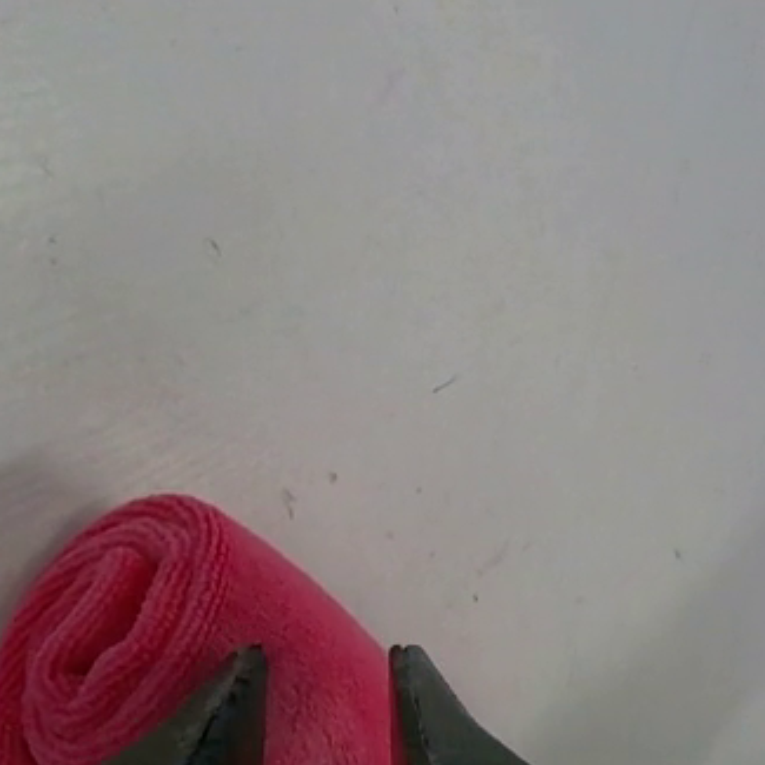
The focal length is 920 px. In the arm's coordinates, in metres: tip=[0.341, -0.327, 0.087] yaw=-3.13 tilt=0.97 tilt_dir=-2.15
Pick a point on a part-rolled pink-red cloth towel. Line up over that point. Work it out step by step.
Part-rolled pink-red cloth towel: at (163, 584)
Going straight down, the gripper lands at: (247, 628)
Gap right in the picture: about -0.012 m
Gap up in the picture: about 0.008 m
Picture right, in the arm's axes = (cos(yaw), sin(yaw)) = (cos(-3.13), sin(-3.13)) = (-1.000, -0.012)
Picture up, in the arm's axes = (-sin(yaw), cos(yaw)) = (0.012, -1.000)
Move = gap right * picture right + gap up * picture up = -0.012 * (-1.000, -0.012) + 0.008 * (0.012, -1.000) = (0.012, -0.008) m
New position = tip + move = (0.341, -0.327) + (0.012, -0.008) = (0.353, -0.335) m
Distance to move = sqrt(0.012^2 + (-0.008)^2) = 0.014 m
Lined up to begin with (within 0.02 m)? 0.014 < 0.02, so yes
